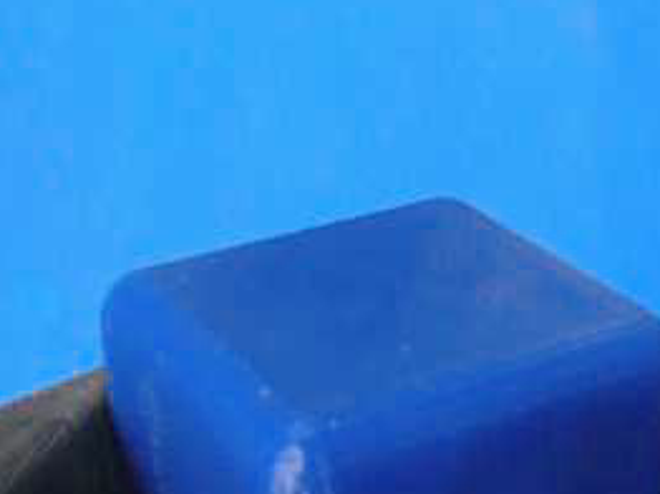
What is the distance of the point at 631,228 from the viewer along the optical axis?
1.434 ft

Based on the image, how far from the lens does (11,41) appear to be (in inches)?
16.89

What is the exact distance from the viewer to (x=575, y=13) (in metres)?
0.461

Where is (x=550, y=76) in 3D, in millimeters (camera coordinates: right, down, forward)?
(61, -47, 452)

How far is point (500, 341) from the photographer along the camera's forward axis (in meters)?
0.134

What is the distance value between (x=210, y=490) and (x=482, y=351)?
0.081 feet

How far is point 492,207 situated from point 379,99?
0.139 feet

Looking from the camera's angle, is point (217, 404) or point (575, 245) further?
point (575, 245)

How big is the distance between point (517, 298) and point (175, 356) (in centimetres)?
3.0

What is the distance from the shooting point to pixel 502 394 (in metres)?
0.128

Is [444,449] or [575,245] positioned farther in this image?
[575,245]

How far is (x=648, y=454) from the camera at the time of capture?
137 mm

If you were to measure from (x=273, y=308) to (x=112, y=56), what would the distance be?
301 mm

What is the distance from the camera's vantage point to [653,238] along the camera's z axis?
43.7 cm

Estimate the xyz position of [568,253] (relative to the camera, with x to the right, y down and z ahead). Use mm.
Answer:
(63, 2, 431)

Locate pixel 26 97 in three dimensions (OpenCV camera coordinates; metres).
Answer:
(-0.077, -0.038, 0.423)

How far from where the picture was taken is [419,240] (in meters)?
0.158

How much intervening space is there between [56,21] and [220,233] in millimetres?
73

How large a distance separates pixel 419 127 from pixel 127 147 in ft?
0.256

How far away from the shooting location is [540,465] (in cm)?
13.1
